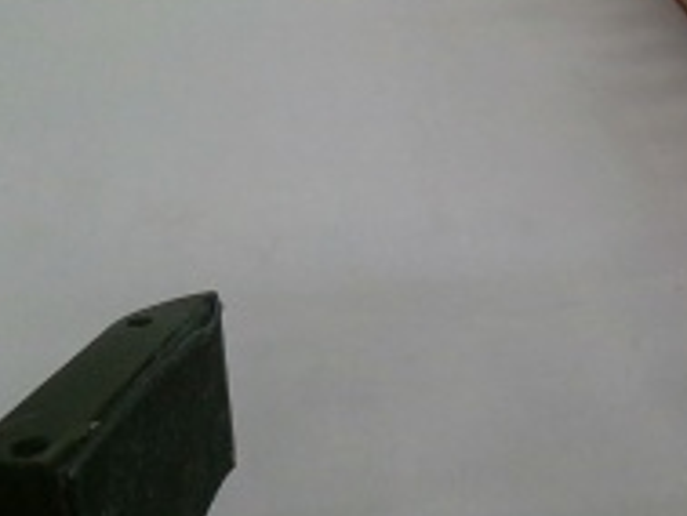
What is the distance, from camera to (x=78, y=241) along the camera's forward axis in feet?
0.74

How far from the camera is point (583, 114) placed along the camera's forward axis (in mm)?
254

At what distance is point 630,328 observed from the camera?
0.19 meters

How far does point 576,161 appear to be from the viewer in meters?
0.24

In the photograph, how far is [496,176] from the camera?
235 mm

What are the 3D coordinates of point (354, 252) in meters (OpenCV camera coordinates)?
(0.004, -0.001, 0.215)

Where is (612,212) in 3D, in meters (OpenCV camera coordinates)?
(0.078, -0.013, 0.221)

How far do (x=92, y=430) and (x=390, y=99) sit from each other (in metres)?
0.20

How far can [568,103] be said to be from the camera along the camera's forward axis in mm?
258

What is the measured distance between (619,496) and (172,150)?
0.16 m

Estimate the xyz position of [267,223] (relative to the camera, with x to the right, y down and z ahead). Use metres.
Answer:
(-0.020, -0.009, 0.225)

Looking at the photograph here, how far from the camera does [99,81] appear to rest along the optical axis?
0.28 meters

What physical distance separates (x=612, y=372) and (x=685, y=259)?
47 mm

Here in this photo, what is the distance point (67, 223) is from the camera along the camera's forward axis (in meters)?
0.23

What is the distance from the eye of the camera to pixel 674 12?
297 mm

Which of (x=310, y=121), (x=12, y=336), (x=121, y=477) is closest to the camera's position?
(x=121, y=477)

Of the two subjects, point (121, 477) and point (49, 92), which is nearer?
point (121, 477)

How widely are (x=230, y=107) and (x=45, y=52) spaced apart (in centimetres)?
7.1

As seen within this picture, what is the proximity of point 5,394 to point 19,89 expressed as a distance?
122mm

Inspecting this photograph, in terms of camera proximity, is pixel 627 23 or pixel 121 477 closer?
pixel 121 477

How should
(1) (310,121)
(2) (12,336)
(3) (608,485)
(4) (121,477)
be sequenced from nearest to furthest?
(4) (121,477) < (3) (608,485) < (2) (12,336) < (1) (310,121)

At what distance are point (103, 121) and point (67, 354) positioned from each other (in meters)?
0.09
